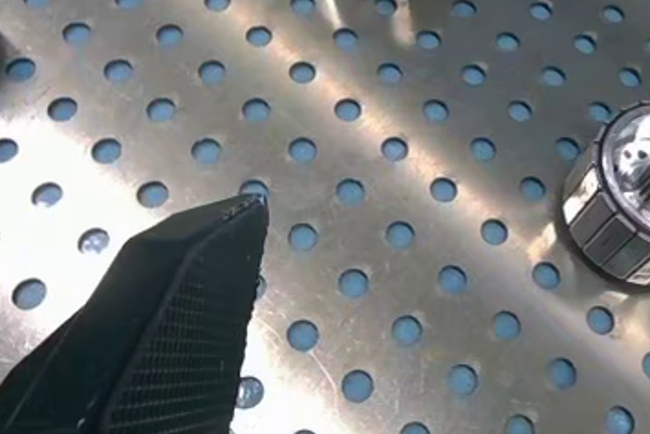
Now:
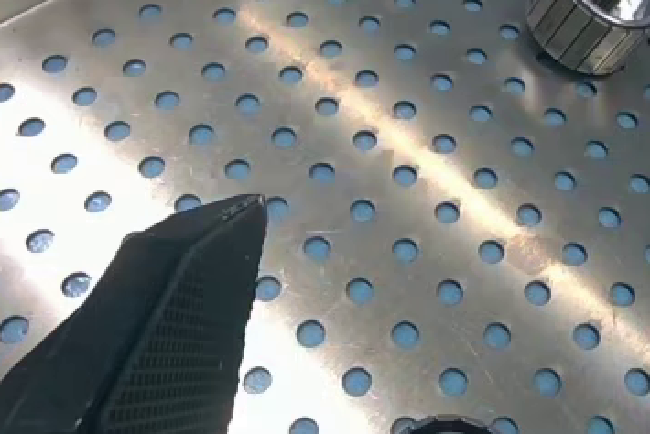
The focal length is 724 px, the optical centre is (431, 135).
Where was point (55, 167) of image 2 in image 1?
out of view
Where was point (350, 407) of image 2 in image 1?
hidden
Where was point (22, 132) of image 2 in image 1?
out of view
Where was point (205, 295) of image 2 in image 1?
on the gripper
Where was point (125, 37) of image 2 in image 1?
out of view
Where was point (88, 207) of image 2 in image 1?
out of view
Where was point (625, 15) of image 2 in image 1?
out of view
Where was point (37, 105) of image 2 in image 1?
out of view
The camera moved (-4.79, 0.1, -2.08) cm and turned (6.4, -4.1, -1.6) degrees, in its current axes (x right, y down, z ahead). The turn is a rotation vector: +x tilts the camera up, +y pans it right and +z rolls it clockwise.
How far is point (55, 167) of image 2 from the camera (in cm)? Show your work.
In image 1: out of view, so can't triangulate
Depth by eye ≈ 19.2 cm
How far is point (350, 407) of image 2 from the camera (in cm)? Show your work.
In image 1: hidden, so can't triangulate
Depth by eye ≈ 16.9 cm
